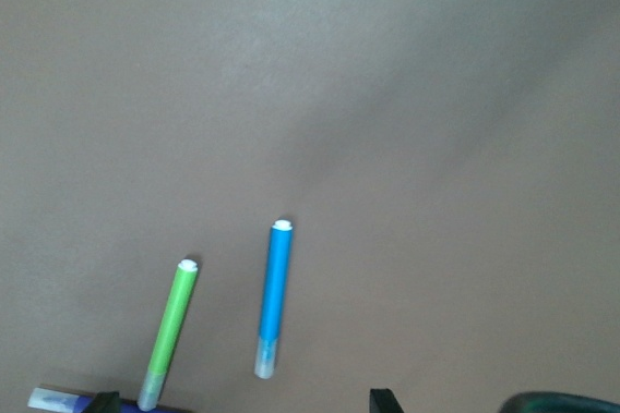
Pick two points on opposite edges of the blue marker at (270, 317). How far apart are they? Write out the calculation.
Actual size ≈ 13.6 cm
Opposite edges: (263, 378), (283, 219)
Size in pixels = √((283 - 263)² + (378 - 219)²) = 160 px
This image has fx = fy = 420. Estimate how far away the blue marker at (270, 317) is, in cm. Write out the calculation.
Distance from the camera = focal length · actual size / size in pixels = 420 · 13.6 / 160 = 35.7 cm
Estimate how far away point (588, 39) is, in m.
0.326
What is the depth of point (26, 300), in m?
0.328
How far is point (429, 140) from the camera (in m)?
0.332
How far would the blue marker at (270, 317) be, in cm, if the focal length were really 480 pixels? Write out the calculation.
Distance from the camera = focal length · actual size / size in pixels = 480 · 13.6 / 160 = 40.8 cm
